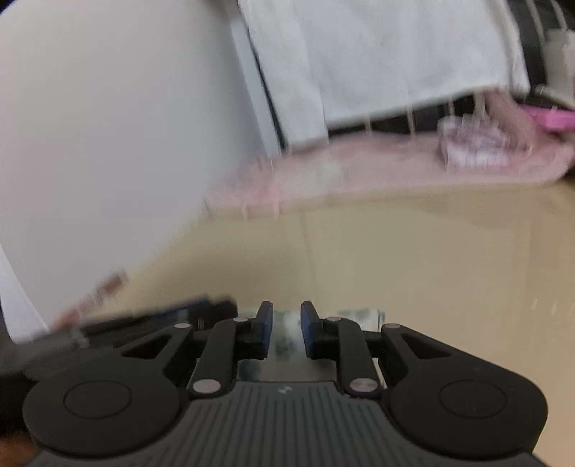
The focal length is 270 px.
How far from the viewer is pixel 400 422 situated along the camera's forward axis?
0.145 feet

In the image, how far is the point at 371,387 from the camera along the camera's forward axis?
2.19 inches

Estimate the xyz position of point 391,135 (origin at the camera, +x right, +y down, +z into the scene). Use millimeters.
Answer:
(307, -323, 702)

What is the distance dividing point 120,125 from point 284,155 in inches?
20.12

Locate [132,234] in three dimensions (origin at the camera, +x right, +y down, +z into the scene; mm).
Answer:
(-302, -20, 466)

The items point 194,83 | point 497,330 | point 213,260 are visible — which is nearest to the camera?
point 497,330

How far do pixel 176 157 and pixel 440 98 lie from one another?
0.664 m

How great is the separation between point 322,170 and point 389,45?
406 millimetres

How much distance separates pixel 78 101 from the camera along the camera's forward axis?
328mm

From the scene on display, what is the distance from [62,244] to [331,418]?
0.474 m

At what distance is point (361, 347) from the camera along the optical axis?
2.93 inches

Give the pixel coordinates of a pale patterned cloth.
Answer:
(359, 318)

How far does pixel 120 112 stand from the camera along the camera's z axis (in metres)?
0.422

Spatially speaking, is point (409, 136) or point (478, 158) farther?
point (409, 136)

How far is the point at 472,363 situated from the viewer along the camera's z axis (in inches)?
2.21

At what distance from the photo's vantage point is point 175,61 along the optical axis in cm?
54.1

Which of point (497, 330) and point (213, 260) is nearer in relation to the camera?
point (497, 330)

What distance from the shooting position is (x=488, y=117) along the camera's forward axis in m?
0.486
